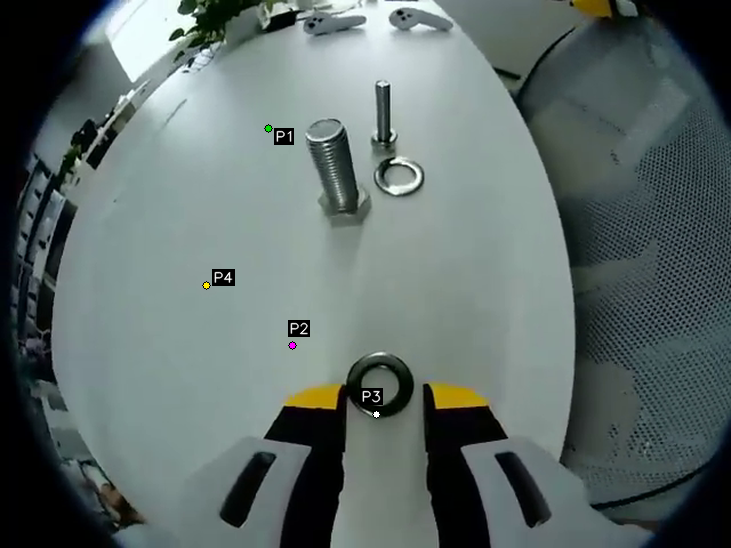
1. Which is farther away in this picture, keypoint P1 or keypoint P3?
Keypoint P1, I'd say.
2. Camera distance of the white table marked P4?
Close to 14.7 centimeters.
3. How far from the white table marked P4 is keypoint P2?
It comes to 8.6 centimeters.
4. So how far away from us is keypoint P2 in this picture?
I'd estimate 13.5 centimeters.
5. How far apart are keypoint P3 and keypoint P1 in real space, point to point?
Around 26.5 centimeters.
